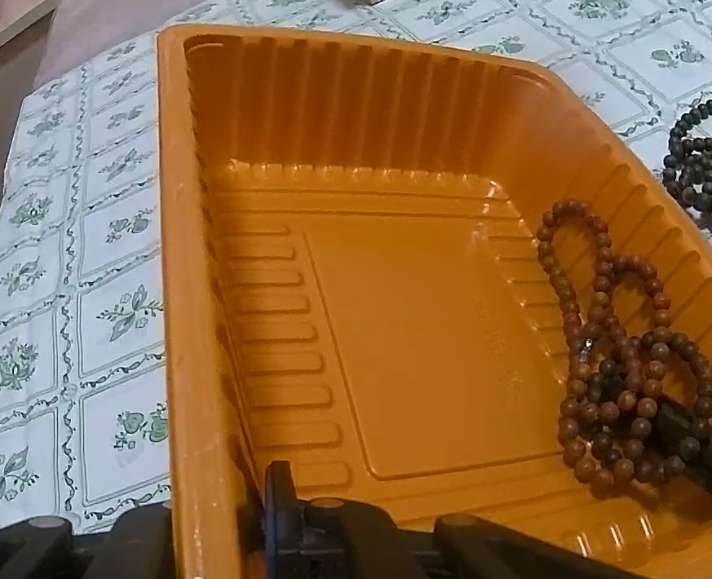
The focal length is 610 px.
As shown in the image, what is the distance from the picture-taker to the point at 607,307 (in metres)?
0.232

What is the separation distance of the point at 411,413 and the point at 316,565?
0.360 ft

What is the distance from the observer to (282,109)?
0.266m

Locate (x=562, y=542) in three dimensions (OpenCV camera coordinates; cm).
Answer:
(6.9, 7.9, 17.5)

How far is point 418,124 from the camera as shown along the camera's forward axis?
0.950 feet

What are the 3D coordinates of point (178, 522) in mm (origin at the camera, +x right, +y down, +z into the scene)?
(-31, 41, 99)

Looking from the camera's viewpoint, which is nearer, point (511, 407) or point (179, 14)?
point (511, 407)

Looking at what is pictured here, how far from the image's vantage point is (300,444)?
0.597ft

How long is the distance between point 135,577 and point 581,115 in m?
0.266

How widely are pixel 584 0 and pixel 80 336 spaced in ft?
1.460

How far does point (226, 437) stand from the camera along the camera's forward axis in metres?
0.115

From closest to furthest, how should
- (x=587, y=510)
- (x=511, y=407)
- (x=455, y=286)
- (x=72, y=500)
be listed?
(x=587, y=510) < (x=511, y=407) < (x=455, y=286) < (x=72, y=500)

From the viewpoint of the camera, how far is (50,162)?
0.518m

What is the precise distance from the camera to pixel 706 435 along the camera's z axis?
0.174m

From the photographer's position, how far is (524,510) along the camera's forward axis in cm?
18.4

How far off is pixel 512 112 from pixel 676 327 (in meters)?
0.140

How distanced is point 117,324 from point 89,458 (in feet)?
0.298

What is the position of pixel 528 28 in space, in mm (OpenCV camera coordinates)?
(134, -194, 415)

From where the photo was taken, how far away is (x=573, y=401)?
8.37 inches

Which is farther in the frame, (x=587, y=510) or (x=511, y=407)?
(x=511, y=407)

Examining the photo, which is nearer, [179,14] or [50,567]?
[50,567]

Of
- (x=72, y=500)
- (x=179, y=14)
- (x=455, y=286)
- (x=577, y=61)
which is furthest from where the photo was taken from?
(x=179, y=14)

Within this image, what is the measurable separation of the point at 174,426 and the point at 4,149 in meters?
1.536
